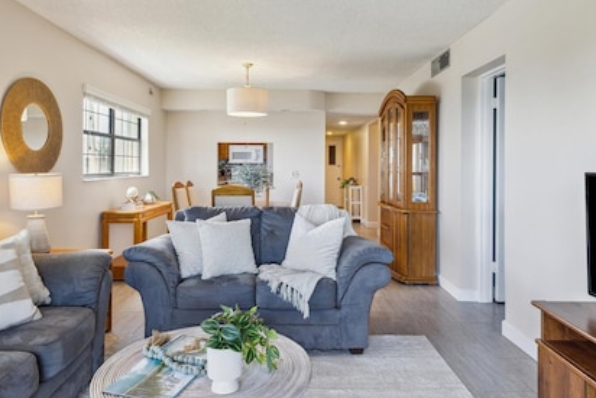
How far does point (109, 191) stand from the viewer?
5.17 meters

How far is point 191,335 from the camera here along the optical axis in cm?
223

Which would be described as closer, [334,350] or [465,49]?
[334,350]

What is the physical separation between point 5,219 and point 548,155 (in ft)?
12.9

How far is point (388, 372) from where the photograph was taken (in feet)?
9.34

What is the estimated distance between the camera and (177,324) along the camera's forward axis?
3054 mm

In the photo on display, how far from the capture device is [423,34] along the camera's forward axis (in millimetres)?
4051

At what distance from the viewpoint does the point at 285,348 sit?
2074 mm

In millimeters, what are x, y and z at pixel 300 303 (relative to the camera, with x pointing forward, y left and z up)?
(3017, -9, -706)

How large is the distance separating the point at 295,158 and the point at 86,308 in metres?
5.46

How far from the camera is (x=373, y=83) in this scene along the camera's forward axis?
6.51 m

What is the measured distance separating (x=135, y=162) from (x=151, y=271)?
12.4 feet

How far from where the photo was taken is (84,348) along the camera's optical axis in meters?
2.38

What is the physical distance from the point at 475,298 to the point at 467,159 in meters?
1.39

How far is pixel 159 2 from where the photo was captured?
322 cm

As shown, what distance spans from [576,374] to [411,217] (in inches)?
125

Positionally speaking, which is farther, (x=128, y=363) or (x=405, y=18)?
(x=405, y=18)

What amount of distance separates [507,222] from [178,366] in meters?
2.69

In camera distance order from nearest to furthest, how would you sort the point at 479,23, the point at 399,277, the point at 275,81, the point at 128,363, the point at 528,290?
the point at 128,363, the point at 528,290, the point at 479,23, the point at 399,277, the point at 275,81

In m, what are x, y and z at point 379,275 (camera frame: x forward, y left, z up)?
(3.08, -0.57, -0.53)

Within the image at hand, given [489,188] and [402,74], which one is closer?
[489,188]

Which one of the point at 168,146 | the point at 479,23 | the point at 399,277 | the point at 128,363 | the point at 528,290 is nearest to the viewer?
the point at 128,363

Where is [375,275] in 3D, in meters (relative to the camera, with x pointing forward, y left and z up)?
(3.08, -0.54, -0.53)
